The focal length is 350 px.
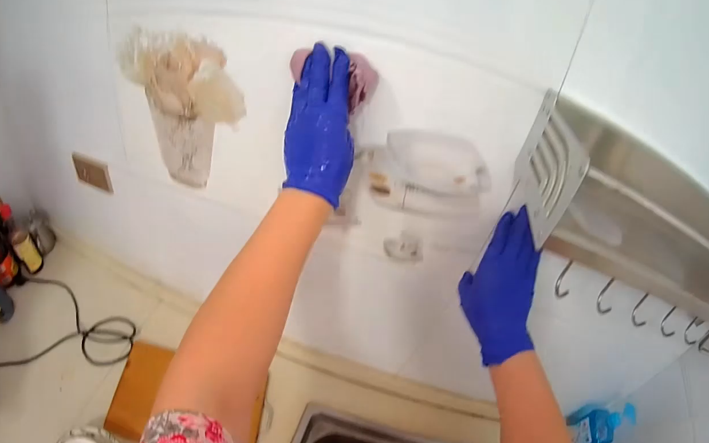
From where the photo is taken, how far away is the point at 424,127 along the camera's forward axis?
1.245 feet

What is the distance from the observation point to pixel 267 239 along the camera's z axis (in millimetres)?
310

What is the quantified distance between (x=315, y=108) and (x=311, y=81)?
3.1 cm

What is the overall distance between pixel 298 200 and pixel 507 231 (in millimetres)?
252

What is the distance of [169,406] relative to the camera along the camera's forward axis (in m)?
0.228

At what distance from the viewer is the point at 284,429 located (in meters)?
0.621

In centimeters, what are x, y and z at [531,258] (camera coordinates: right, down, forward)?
(21.4, 4.2, 38.6)

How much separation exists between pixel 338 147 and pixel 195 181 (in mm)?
288

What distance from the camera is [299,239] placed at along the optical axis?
32.0 cm

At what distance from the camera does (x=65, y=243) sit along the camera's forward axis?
778mm

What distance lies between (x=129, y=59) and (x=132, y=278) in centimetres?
60.9

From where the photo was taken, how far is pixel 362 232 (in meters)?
0.496

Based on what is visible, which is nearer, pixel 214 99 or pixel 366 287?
pixel 214 99

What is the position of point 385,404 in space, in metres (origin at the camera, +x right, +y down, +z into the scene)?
(0.076, 0.403, 0.703)

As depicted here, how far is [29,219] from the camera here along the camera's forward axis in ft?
2.275

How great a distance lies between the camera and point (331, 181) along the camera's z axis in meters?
0.351

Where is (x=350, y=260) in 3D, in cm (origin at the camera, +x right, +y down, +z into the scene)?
(-0.5, 6.0, 53.8)

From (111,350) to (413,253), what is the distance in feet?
2.313

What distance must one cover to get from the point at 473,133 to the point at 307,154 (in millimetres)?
185
